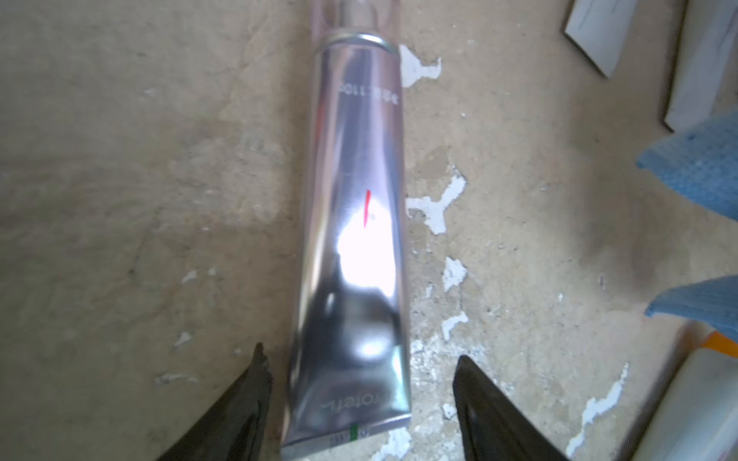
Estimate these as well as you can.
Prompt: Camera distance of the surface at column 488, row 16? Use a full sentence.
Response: The distance between the lens and the surface at column 488, row 16 is 14.7cm.

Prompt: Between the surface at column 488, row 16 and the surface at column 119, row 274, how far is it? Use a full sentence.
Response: The direct distance between the surface at column 119, row 274 and the surface at column 488, row 16 works out to 20.8cm.

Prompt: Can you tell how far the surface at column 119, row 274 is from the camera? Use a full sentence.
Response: The estimated depth of the surface at column 119, row 274 from the camera is 8.6cm.

